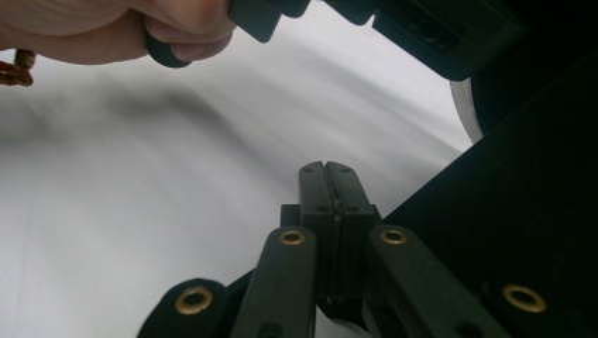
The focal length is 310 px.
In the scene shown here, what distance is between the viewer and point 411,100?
0.20 meters

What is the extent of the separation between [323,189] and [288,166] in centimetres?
6.8

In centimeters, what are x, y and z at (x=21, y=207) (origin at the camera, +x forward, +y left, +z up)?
(12.9, 11.8, -1.7)

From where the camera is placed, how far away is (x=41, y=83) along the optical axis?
18.2cm

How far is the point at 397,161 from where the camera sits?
0.533ft

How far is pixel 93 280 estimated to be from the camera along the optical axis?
113 millimetres

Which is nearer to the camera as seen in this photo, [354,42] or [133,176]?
[133,176]

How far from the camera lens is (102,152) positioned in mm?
152

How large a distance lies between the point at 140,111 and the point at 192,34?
74 millimetres

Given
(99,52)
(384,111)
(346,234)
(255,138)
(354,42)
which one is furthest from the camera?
(354,42)

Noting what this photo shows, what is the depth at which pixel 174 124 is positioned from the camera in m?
0.17

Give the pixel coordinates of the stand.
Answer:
(522, 233)

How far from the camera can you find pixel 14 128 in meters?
0.16

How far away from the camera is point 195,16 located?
0.09 meters

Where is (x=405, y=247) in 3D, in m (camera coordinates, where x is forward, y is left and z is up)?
(0.065, -0.023, -0.017)

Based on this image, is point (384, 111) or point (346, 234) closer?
point (346, 234)

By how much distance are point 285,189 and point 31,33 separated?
11.3 cm

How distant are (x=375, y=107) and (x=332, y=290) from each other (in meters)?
0.14
